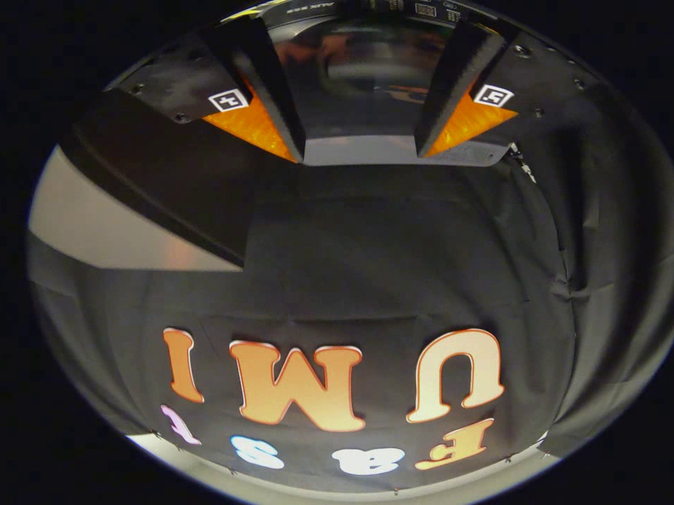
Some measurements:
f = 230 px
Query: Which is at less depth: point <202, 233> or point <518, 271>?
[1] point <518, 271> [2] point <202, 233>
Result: [2] point <202, 233>
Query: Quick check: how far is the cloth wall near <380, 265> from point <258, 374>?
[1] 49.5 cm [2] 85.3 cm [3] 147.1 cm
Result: [1] 49.5 cm
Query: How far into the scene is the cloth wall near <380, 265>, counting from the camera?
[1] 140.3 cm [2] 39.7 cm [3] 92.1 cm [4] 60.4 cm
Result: [4] 60.4 cm
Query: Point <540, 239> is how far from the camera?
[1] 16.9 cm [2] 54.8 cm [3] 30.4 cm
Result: [2] 54.8 cm
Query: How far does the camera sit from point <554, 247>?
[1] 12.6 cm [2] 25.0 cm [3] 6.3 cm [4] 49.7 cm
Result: [4] 49.7 cm
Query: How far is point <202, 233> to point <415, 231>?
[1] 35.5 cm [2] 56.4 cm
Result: [2] 56.4 cm
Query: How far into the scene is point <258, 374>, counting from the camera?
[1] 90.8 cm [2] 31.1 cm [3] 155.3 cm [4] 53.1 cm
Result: [4] 53.1 cm
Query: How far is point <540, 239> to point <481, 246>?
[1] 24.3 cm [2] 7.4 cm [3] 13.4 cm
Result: [1] 24.3 cm
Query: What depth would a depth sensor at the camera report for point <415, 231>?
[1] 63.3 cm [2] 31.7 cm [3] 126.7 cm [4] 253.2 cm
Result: [1] 63.3 cm
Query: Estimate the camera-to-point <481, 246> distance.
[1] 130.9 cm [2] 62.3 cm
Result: [2] 62.3 cm
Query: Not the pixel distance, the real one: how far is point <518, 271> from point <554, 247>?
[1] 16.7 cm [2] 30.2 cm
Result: [1] 16.7 cm
